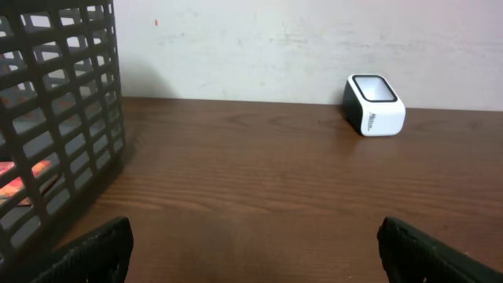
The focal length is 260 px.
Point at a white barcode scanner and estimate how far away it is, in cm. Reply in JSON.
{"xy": [372, 105], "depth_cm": 46.6}
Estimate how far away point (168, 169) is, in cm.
37.9
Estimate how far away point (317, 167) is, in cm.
39.9
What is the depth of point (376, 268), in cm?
25.9
